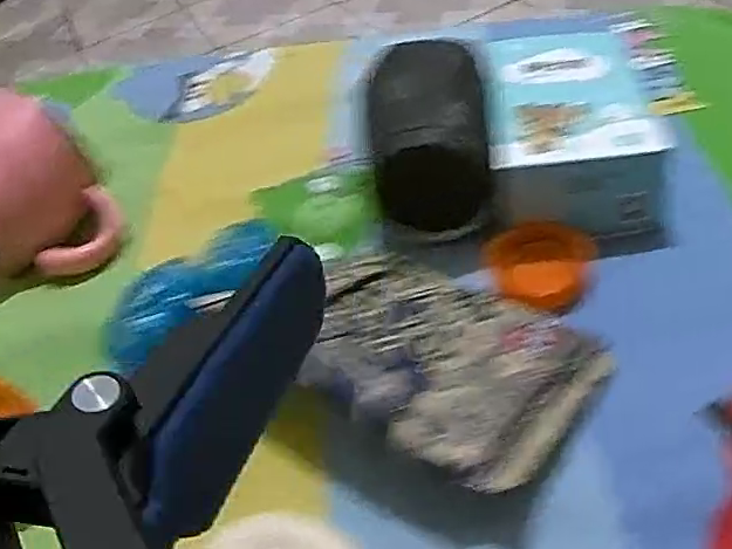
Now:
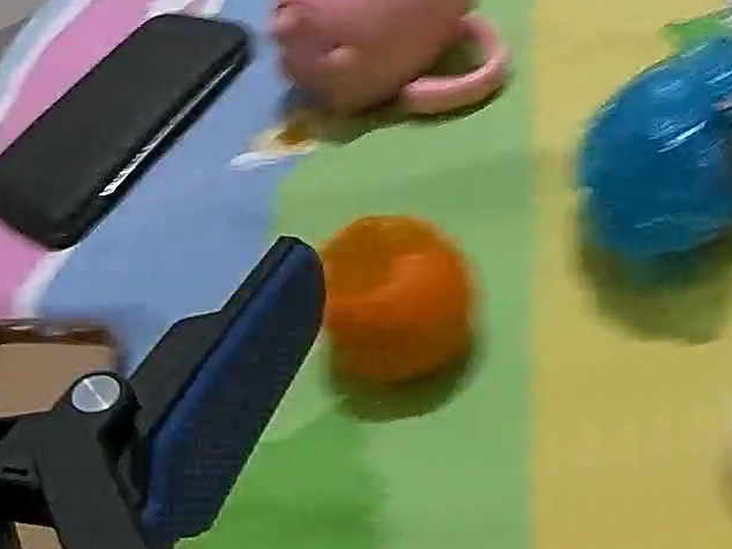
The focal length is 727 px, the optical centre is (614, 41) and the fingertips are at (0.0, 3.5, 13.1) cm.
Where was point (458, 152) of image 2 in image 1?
[59, 319]
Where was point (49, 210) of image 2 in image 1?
out of view
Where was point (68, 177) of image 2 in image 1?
out of view
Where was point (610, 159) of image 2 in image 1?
[110, 345]
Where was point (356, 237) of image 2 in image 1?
out of view
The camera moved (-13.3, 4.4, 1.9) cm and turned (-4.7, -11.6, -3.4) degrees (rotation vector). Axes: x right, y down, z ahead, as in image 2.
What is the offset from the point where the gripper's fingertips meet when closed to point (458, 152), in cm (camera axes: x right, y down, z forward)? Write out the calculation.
Same point in image 1: (59, 319)
Lens distortion: too large to triangulate
Depth by eye ≈ 27.0 cm
Right of the camera = (x - centre x) × depth / focal length = (458 - 614) × 27.0 / 727 = -5.8 cm
Down from the camera = (y - centre y) × depth / focal length = (152 - 41) × 27.0 / 727 = 4.1 cm
From the fingertips = (right, down, depth) - fingertips = (-5.8, 4.1, 27.0) - (0.0, 3.5, 13.1) = (-5.8, 0.6, 13.9) cm
Is that point where the fingertips would close? no
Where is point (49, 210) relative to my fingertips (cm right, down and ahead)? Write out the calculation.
Same point in image 1: out of view, so can't triangulate
Depth by eye ≈ 22.0 cm
Right of the camera ≈ -22.7 cm
Down from the camera ≈ 6.8 cm
From the fingertips = (right, down, depth) - fingertips = (-22.7, 6.8, 22.0) - (0.0, 3.5, 13.1) = (-22.7, 3.3, 8.9) cm
Is that point where the fingertips would close? no
